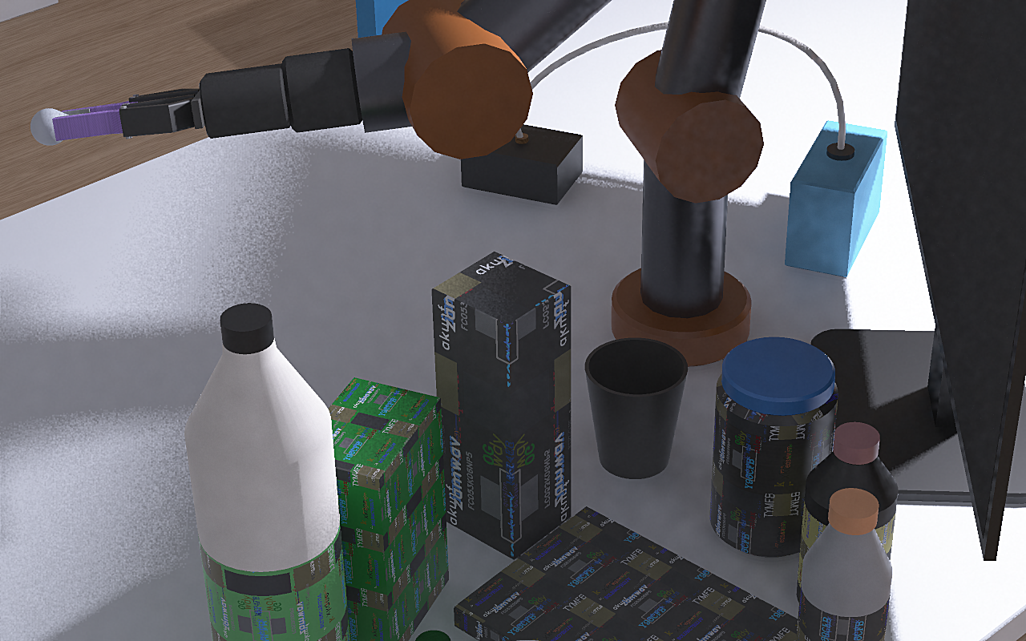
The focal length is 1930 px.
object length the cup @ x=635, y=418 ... 0.11 metres
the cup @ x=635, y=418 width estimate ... 0.07 metres
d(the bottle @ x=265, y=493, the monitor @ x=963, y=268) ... 0.52 metres
